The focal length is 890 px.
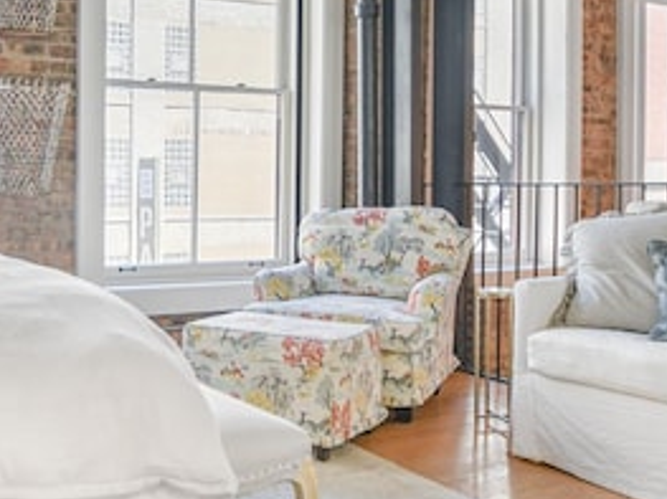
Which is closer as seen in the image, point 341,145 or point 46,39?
point 46,39

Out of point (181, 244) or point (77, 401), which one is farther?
point (181, 244)

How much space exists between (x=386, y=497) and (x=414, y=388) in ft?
2.91

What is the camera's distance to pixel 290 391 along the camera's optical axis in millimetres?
3372

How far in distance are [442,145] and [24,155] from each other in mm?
2364

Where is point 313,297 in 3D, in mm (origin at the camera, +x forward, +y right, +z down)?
(4481, -116, 234)

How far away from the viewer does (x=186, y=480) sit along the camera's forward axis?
1.54 metres

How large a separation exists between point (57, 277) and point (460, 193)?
341 centimetres

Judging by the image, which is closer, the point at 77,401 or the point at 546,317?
the point at 77,401

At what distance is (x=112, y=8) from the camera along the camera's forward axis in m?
4.44

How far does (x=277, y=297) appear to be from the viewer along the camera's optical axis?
4.36 m

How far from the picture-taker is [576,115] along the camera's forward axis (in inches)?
244

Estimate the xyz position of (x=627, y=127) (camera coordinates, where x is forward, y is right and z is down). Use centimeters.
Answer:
(664, 199, -86)

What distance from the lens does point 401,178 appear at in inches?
198

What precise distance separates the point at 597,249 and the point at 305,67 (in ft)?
6.93

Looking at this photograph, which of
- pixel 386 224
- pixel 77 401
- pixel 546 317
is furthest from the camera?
pixel 386 224

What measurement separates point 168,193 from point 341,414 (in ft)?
5.95

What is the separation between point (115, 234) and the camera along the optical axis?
15.0 feet

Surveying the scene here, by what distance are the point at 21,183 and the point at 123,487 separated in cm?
287

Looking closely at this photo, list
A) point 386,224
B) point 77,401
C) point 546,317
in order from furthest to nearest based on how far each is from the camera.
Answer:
point 386,224, point 546,317, point 77,401

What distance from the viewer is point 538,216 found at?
19.2 ft

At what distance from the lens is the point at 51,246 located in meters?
4.21

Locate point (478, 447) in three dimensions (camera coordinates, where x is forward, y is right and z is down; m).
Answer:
(3.78, 0.55, 0.78)
